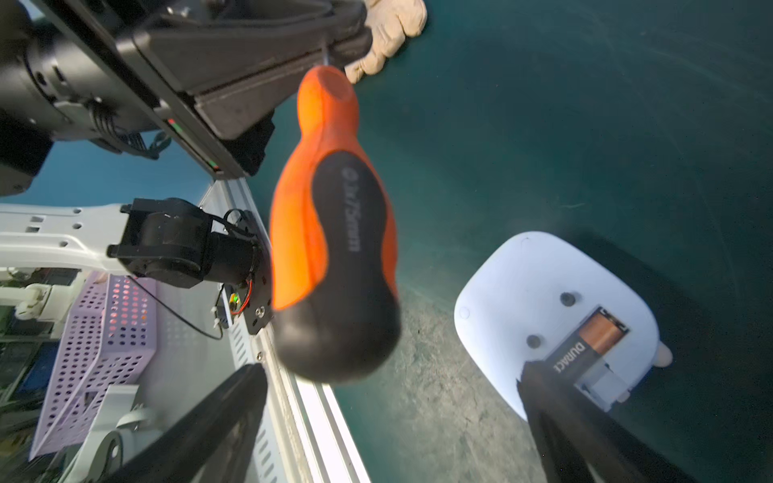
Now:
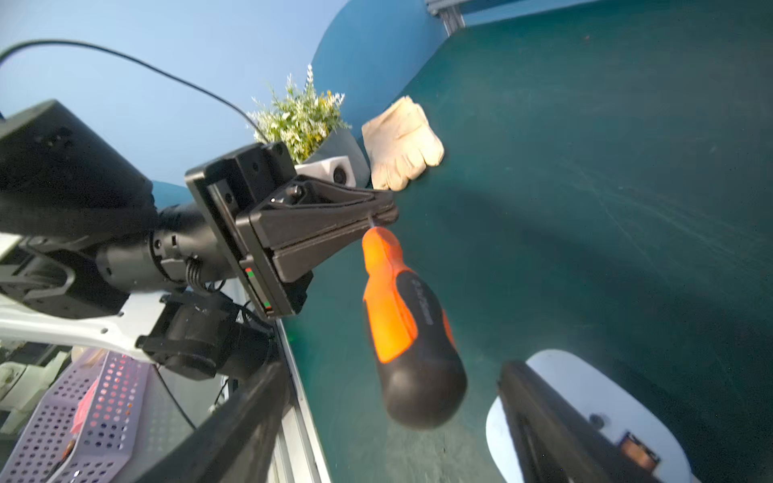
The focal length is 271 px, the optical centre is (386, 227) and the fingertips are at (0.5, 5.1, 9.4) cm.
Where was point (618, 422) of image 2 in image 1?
[591, 299]
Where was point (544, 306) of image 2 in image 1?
[530, 186]
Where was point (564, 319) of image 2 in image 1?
[550, 198]
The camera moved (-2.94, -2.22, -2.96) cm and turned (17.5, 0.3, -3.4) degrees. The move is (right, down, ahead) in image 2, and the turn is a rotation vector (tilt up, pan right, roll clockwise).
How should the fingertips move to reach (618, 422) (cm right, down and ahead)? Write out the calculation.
In image 1: (591, 299)
Lens distortion: small, but non-square pixels can throw off triangulation
Depth ≈ 16.1 cm
Right of the camera ≈ 13.7 cm
Down from the camera ≈ 10.9 cm
From the fingertips = (right, down, depth) − fingertips = (13.7, 10.9, 16.1) − (0.5, 5.1, 9.4) = (13.2, 5.8, 6.7) cm
Would closing now pinch that exact spot? no
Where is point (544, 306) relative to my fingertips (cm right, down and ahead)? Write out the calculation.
In image 1: (530, 186)
Lens distortion: small, but non-square pixels can throw off triangulation
Depth ≈ 24.7 cm
Right of the camera ≈ 14.4 cm
Down from the camera ≈ 6.8 cm
From the fingertips = (right, down, depth) − fingertips = (14.4, 6.8, 24.7) − (0.5, 5.1, 9.4) = (13.9, 1.7, 15.3) cm
Would closing now pinch that exact spot? no
